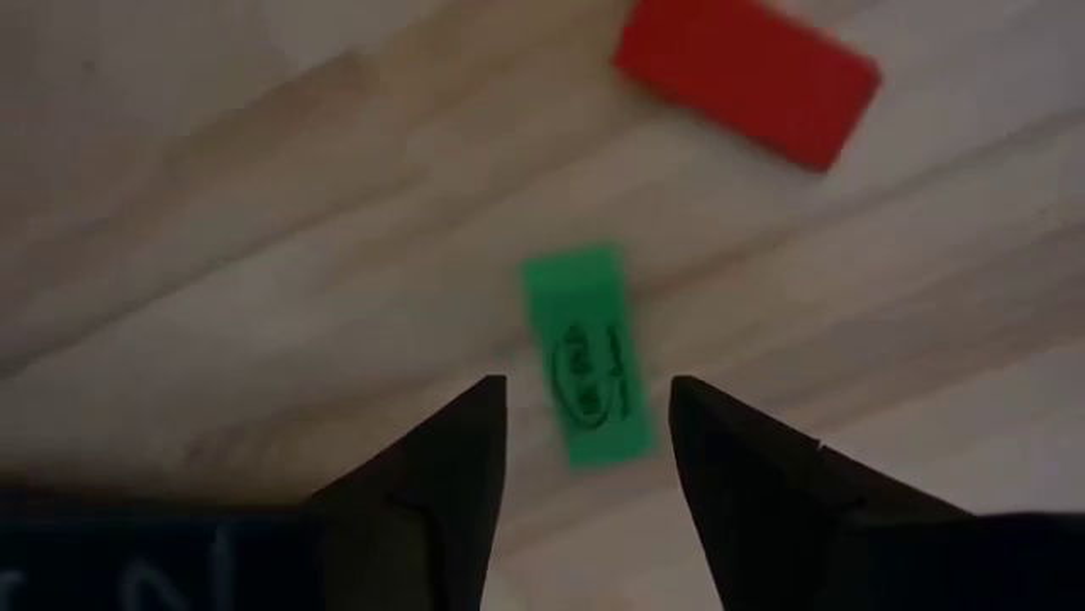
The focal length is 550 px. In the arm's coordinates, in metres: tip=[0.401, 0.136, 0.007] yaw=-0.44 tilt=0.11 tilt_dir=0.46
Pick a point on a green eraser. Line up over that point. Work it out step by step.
Green eraser: pixel (589, 355)
Going straight down, the gripper lands at: (587, 380)
Offset right in the picture ≈ 0.000 m
Offset up in the picture ≈ 0.007 m
Picture right, in the arm's axes = (cos(yaw), sin(yaw)) = (cos(-0.44), sin(-0.44)) = (0.905, -0.426)
Picture up, in the arm's axes = (-sin(yaw), cos(yaw)) = (0.426, 0.905)
Move = offset right * picture right + offset up * picture up = 0.000 * (0.905, -0.426) + 0.007 * (0.426, 0.905) = (0.003, 0.006) m
Goal = tip + move = (0.401, 0.136) + (0.003, 0.006) = (0.404, 0.142) m
Length of the move = sqrt(0.003^2 + 0.006^2) = 0.007 m
Lined up already (within 0.02 m)? 0.007 < 0.02, so yes
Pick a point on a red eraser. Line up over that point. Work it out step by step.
Red eraser: pixel (746, 77)
Going straight down, the gripper lands at: (587, 380)
Offset right in the picture ≈ 0.028 m
Offset up in the picture ≈ 0.063 m
Picture right, in the arm's axes = (cos(yaw), sin(yaw)) = (cos(-0.44), sin(-0.44)) = (0.905, -0.426)
Picture up, in the arm's axes = (-sin(yaw), cos(yaw)) = (0.426, 0.905)
Move = offset right * picture right + offset up * picture up = 0.028 * (0.905, -0.426) + 0.063 * (0.426, 0.905) = (0.052, 0.045) m
Goal = tip + move = (0.401, 0.136) + (0.052, 0.045) = (0.453, 0.181) m
Length of the move = sqrt(0.052^2 + 0.045^2) = 0.069 m
Lined up already (within 0.02 m)? 0.069 >= 0.02, so no
